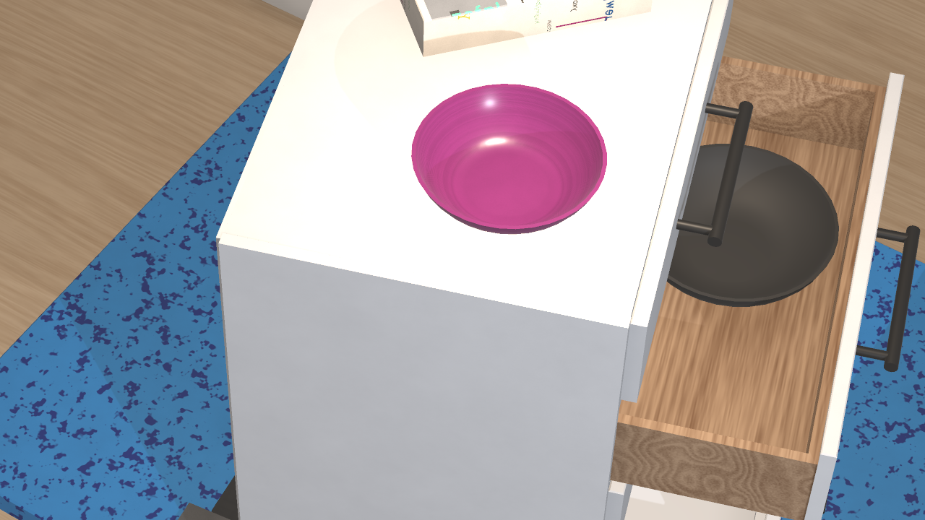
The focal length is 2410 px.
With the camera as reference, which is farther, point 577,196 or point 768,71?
point 768,71

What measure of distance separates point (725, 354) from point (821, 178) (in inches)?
8.29

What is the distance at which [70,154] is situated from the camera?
11.457 feet

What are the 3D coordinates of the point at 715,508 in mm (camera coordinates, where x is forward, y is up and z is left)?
(2046, -211, -215)

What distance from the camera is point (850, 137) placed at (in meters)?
2.027

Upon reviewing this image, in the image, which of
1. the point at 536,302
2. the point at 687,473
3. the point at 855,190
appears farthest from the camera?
the point at 855,190

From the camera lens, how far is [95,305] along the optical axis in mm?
2316

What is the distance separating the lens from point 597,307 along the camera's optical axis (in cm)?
165.9

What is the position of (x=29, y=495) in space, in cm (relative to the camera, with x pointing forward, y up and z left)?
(217.4, -21.3, 39.1)

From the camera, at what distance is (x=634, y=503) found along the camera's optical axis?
2047 mm

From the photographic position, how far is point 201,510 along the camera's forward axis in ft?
7.103

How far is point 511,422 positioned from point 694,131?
25.4cm

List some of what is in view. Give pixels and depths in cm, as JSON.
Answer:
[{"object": "bowl", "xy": [509, 158], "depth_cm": 173.9}]

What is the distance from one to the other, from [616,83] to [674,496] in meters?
0.426

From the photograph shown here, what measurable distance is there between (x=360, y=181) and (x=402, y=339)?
11.7cm

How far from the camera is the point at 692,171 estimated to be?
185.9cm

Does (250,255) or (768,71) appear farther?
(768,71)

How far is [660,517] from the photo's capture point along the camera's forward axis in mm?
2039
